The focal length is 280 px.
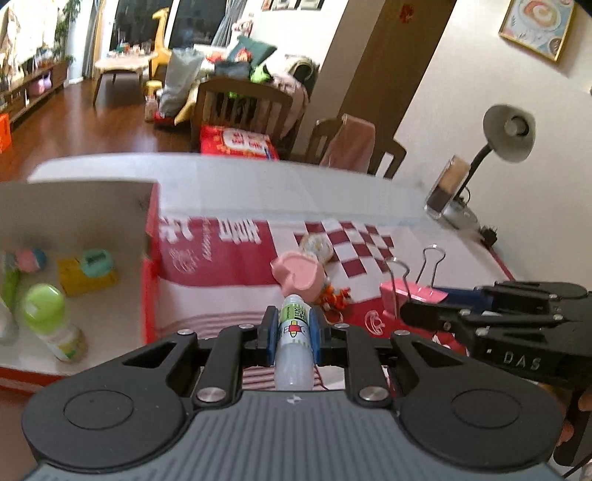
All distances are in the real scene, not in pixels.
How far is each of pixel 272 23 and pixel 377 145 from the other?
2841 millimetres

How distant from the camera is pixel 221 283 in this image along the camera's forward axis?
0.331 m

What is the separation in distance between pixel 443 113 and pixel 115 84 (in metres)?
3.961

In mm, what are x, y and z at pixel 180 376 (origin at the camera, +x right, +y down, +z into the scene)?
(-34, 40, 74)

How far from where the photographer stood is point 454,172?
0.596 metres

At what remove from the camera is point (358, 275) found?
0.407 meters

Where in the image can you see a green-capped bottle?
(48,318)

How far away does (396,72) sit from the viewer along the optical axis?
1.920 m

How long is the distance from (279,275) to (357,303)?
0.115 metres

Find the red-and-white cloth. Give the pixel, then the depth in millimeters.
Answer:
[222, 259], 359 millimeters

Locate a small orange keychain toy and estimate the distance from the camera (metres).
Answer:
(337, 296), 0.357 metres

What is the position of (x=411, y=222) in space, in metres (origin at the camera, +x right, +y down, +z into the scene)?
(0.277, -0.059, 0.607)

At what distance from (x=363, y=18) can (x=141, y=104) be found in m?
2.384

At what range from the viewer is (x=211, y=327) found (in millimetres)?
284

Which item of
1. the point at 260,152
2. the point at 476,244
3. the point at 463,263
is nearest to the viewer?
the point at 463,263

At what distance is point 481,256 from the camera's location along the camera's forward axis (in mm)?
618

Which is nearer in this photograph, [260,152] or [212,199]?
[212,199]

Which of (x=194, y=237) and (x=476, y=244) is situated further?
(x=476, y=244)

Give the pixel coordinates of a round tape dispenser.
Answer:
(316,246)

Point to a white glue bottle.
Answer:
[294,344]

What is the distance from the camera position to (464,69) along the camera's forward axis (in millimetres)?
785

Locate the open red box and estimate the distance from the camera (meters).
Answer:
(150, 259), 0.209 meters

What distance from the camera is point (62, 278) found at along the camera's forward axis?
0.725 feet
